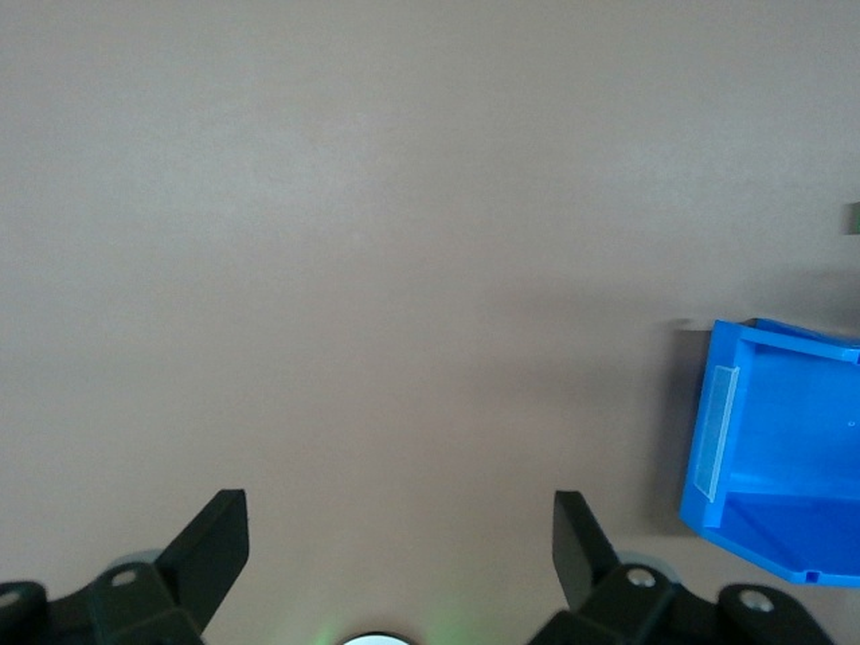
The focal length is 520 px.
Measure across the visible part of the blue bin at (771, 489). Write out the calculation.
Real size ≈ 26.6 cm
Opposite edges: (769, 320), (769, 570)
Apparent size = 570 − 320 = 250 px
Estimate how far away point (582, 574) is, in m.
0.121
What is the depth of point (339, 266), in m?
0.602
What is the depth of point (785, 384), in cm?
61.7
